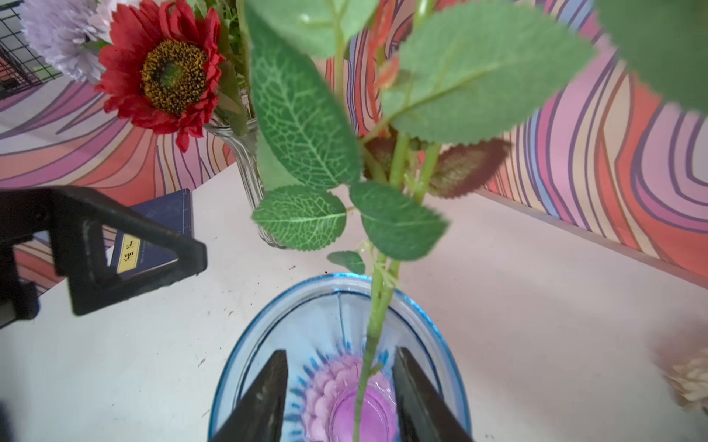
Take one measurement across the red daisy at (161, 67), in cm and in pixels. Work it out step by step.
True size ≈ 8.3 cm
Edges: (105, 47), (216, 87)
Size in pixels = sqrt((216 - 105)^2 + (87 - 47)^2) = 118 px
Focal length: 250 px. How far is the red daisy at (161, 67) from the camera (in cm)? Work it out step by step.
Depth = focal length * true size / size in pixels = 250 * 8.3 / 118 = 17.6 cm
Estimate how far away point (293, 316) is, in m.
0.131
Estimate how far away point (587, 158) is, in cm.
34.3
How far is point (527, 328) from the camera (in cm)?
30.0
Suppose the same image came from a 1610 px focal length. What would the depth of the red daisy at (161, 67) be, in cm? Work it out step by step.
Depth = focal length * true size / size in pixels = 1610 * 8.3 / 118 = 113.2 cm
